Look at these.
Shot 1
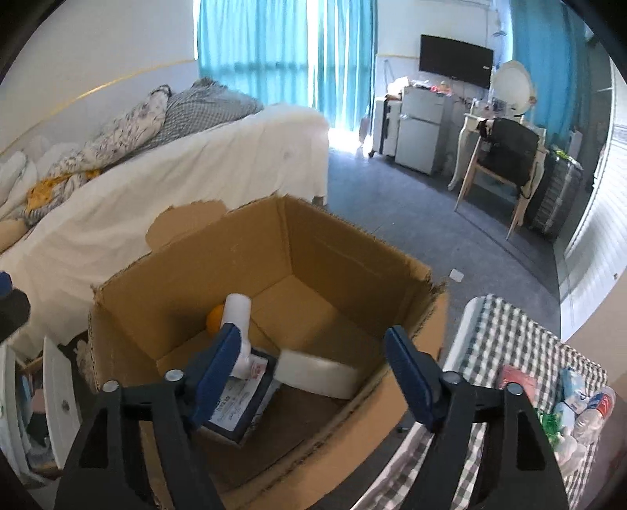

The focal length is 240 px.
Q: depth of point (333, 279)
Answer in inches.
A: 12.5in
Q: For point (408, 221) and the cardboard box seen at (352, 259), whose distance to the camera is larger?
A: point (408, 221)
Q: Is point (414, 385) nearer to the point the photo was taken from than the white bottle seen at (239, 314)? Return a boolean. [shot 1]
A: true
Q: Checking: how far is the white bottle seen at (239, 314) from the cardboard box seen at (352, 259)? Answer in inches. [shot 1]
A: 5.6in
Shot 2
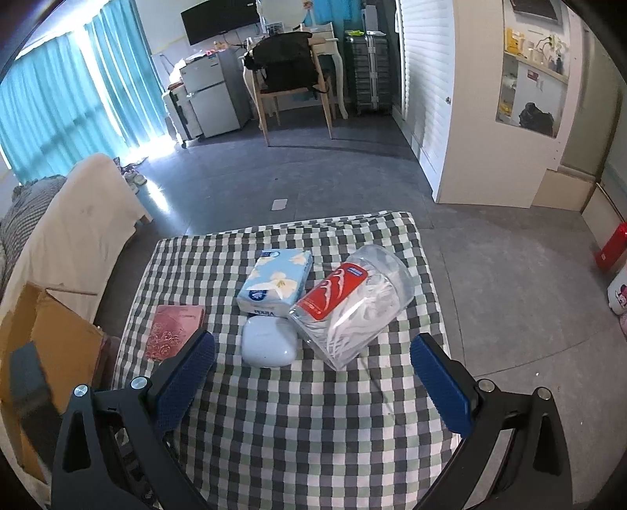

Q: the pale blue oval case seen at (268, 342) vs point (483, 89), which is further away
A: point (483, 89)
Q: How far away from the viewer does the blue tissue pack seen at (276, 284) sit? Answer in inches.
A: 8.1in
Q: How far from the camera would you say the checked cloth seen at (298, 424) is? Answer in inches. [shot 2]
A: 6.4in
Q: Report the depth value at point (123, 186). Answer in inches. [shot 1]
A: 23.7in
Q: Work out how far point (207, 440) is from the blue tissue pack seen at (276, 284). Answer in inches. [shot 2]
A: 6.3in
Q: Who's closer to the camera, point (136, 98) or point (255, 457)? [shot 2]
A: point (255, 457)
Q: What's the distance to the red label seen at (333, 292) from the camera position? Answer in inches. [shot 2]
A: 6.6in
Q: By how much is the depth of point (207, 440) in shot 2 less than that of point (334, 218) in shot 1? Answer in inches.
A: 4.1in
